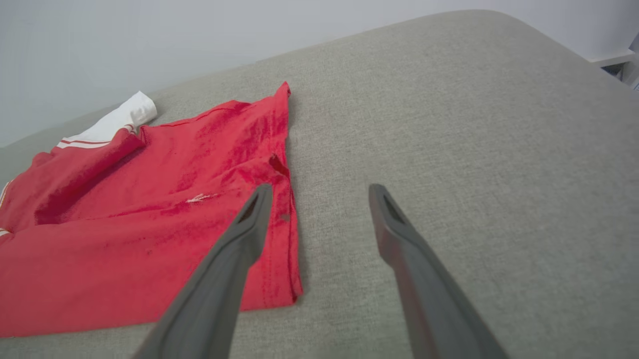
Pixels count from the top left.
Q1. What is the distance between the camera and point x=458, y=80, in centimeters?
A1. About 24.5 centimeters from the camera.

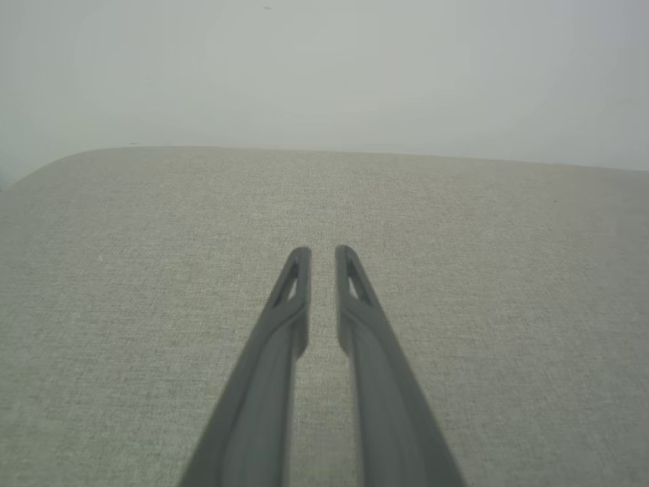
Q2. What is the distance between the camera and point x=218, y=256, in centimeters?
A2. About 26.4 centimeters from the camera.

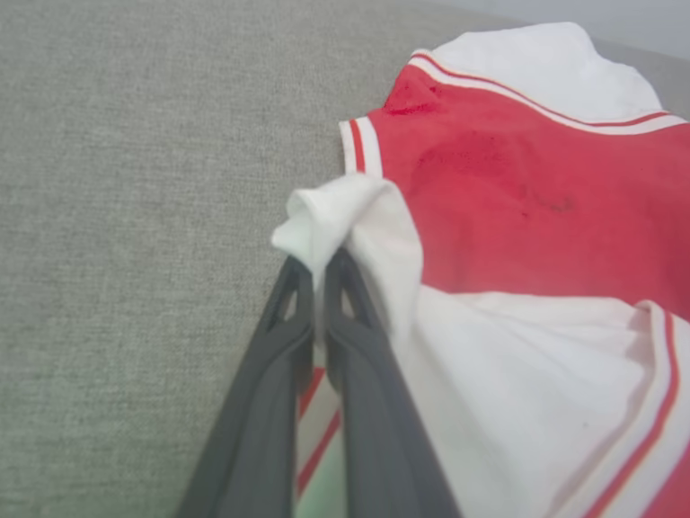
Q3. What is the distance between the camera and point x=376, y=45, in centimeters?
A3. About 25.7 centimeters from the camera.

